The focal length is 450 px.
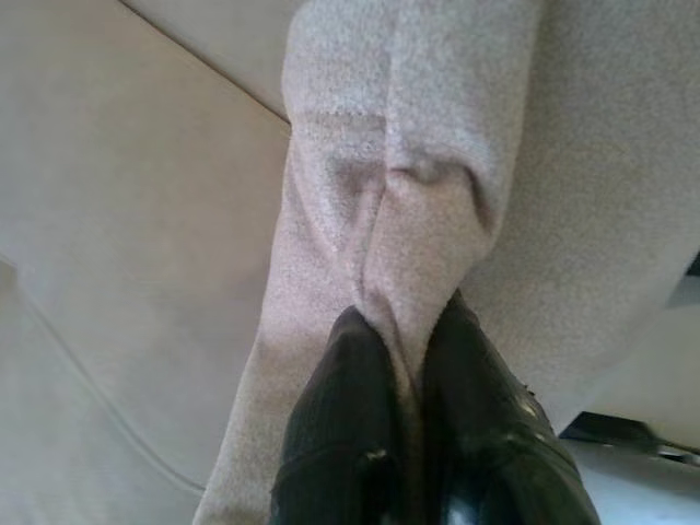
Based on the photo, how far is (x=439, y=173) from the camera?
72 millimetres

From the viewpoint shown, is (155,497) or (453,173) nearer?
(453,173)

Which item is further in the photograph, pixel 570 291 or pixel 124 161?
pixel 124 161

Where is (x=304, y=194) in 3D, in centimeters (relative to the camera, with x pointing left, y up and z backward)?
(1.1, 1.5, -9.7)

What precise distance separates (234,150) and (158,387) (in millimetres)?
202

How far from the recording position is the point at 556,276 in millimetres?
98

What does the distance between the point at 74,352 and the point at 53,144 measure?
213 mm

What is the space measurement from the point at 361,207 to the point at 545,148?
4.0 centimetres

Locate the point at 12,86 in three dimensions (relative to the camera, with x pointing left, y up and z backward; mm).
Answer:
(372, 190, -474)

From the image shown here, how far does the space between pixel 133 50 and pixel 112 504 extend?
41.7 centimetres

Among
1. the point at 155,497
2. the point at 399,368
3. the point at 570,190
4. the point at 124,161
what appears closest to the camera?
the point at 399,368

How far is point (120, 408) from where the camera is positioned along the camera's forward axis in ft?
1.12

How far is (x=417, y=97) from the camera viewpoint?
0.07m

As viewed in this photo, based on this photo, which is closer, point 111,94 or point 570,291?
point 570,291

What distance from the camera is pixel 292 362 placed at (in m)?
0.11

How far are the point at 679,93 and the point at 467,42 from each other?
0.05 m

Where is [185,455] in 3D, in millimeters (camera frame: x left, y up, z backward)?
(129, -147, -333)

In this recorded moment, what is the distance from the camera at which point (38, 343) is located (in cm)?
37.8

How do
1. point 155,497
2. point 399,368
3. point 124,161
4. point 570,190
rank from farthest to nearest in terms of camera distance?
1. point 124,161
2. point 155,497
3. point 570,190
4. point 399,368

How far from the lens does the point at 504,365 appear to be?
64 mm

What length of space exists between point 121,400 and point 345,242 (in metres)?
0.34

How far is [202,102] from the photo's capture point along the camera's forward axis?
40.3 cm

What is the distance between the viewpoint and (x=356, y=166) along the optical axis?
0.08m
